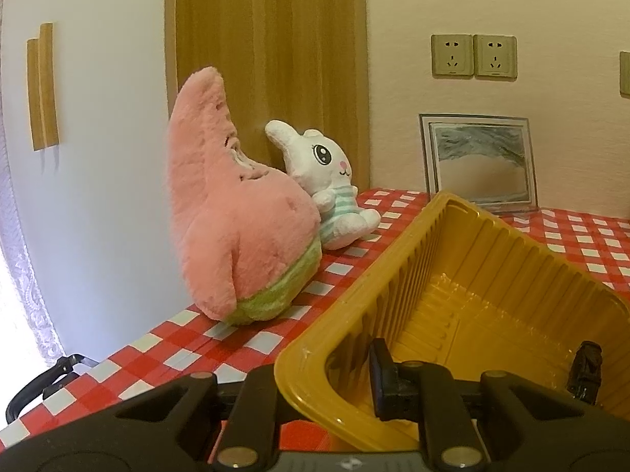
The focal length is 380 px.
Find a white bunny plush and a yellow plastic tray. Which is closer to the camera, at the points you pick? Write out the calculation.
White bunny plush: pixel (316, 162), depth ~ 47.0 cm
Yellow plastic tray: pixel (467, 293), depth ~ 32.6 cm
Compare the depths: 32.6 < 47.0
Answer: yellow plastic tray
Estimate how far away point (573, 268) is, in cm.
29.5
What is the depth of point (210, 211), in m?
0.302
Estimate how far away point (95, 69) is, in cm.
39.5
